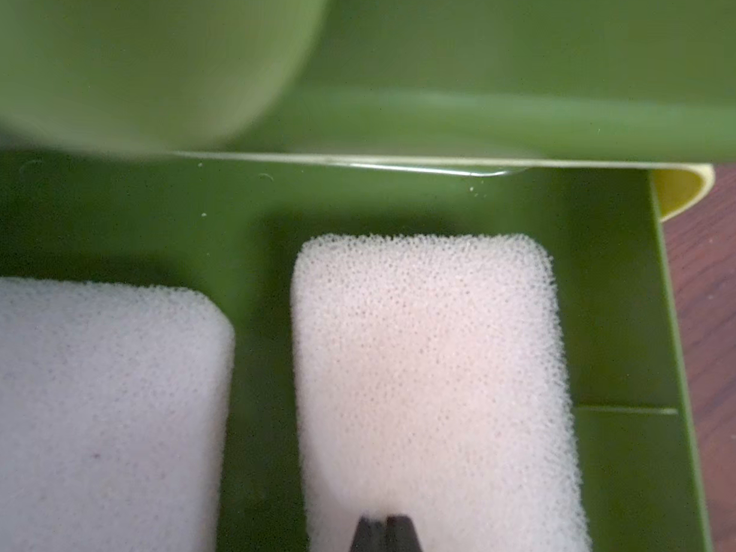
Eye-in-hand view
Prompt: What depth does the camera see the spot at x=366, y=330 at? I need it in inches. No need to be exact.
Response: ~4 in

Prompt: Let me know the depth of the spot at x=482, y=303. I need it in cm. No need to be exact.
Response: ~11 cm

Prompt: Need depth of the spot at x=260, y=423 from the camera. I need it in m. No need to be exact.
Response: ~0.11 m

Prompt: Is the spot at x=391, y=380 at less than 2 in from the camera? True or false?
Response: False

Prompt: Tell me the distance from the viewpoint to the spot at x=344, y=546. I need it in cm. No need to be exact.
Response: ~9 cm

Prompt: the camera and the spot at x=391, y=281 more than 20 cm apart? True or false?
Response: False

